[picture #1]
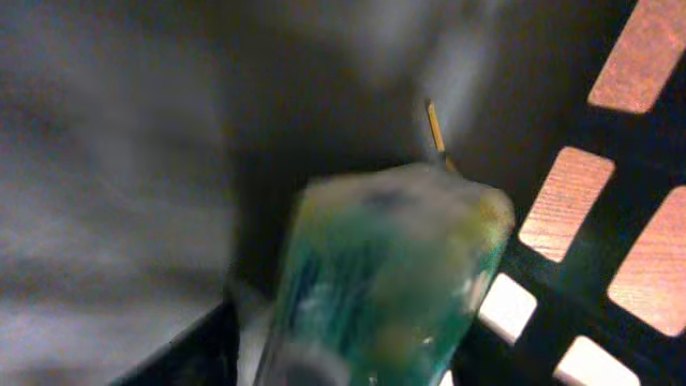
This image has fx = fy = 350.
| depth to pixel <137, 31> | 63 mm. |
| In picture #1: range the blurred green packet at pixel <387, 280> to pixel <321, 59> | 49 mm. |
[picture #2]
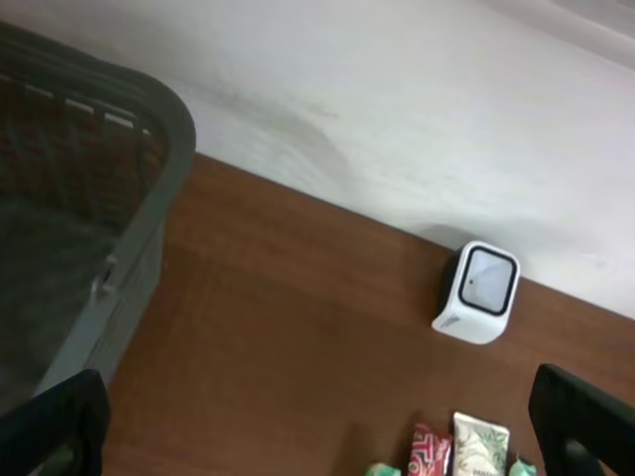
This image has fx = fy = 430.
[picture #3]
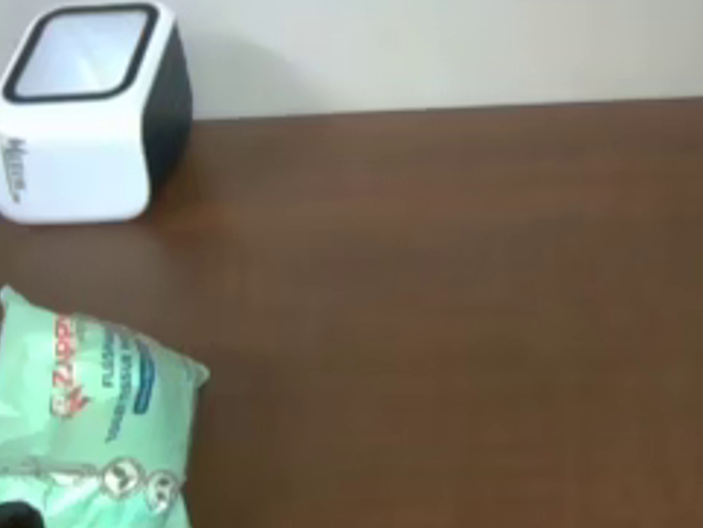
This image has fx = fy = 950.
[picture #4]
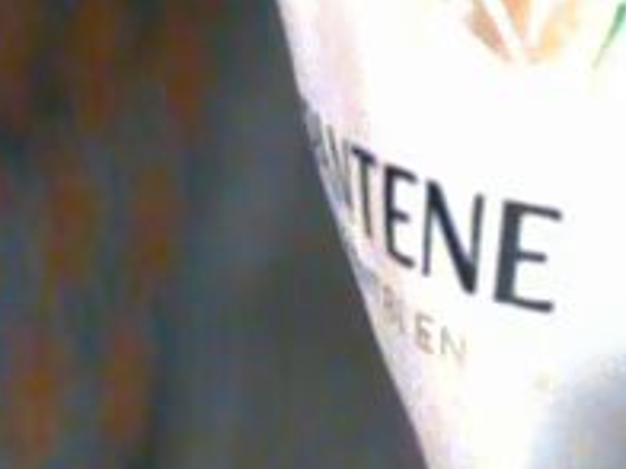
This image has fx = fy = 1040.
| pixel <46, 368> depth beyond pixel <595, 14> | 186 mm. |
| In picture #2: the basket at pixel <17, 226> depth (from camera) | 525 mm. |
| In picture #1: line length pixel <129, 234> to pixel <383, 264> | 57 mm. |
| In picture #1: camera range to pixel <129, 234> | 78 mm. |
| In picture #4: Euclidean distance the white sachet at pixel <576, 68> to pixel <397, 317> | 22 mm. |
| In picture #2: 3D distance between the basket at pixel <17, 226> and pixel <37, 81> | 241 mm. |
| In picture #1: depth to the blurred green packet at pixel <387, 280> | 69 mm. |
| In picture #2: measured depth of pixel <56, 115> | 390 mm. |
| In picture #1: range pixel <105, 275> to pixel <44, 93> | 41 mm. |
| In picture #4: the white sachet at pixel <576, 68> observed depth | 61 mm. |
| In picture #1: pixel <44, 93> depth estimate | 63 mm. |
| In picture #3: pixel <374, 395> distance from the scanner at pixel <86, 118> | 238 mm. |
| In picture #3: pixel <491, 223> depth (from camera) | 492 mm. |
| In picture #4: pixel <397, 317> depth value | 73 mm. |
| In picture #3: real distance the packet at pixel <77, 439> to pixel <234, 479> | 63 mm. |
